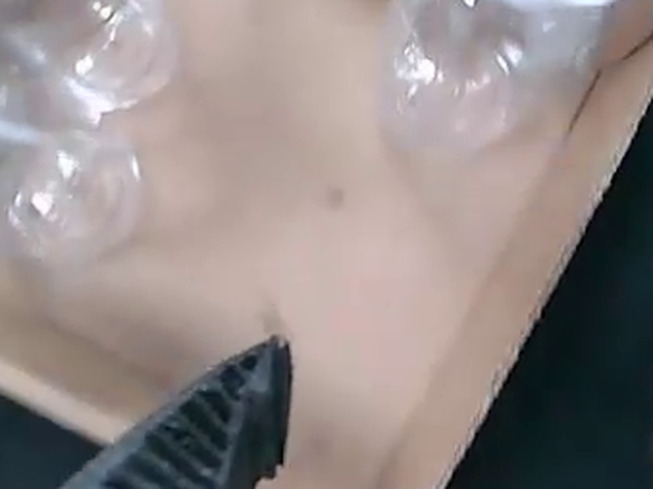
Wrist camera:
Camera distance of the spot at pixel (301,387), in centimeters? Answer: 23.7 centimeters.
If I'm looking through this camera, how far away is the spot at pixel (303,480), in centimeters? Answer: 22.0 centimeters.
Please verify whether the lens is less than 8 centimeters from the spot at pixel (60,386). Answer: No.
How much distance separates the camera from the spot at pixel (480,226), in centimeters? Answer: 23.8 centimeters.
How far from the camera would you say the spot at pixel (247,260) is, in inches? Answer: 9.4 inches.
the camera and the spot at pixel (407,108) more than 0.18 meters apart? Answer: Yes.
